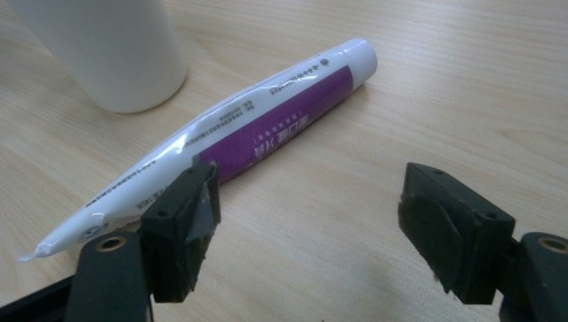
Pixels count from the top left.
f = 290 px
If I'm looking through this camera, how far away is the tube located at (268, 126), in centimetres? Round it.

16 cm.

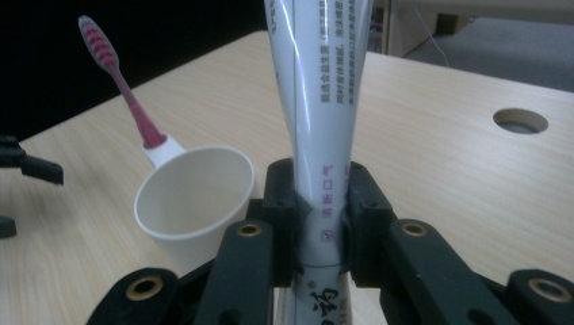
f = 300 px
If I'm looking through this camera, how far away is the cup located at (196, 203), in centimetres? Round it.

23 cm.

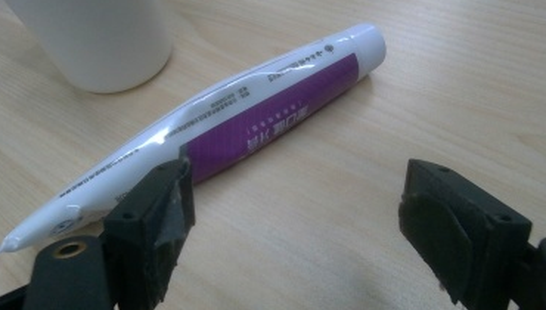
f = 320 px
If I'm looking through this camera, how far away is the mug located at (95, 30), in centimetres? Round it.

16 cm.

